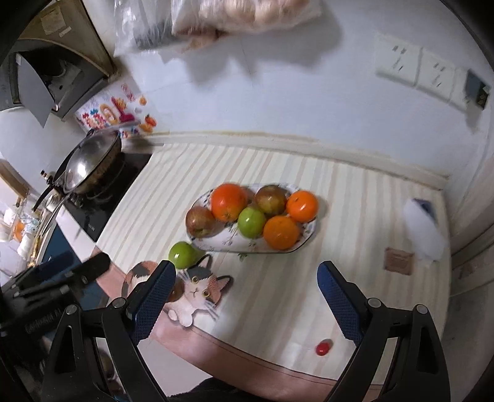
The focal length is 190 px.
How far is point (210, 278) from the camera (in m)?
0.36
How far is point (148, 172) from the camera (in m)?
0.60
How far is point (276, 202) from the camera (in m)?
0.35
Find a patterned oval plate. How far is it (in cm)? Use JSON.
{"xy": [215, 244], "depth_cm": 38.6}
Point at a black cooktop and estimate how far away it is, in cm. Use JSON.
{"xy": [102, 203], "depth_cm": 58.7}
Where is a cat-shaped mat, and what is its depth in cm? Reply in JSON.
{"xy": [197, 291], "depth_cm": 35.2}
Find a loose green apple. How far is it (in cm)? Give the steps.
Position in the image: (182, 254)
Opposite edges: (173, 245), (191, 265)
Apparent span = sqrt((191 - 173)**2 + (265 - 245)**2) = 27 px
Actual span ~ 5.3 cm
Distance from the camera = focal length * actual span / apparent span = 190 * 5.3 / 27 = 37.3 cm
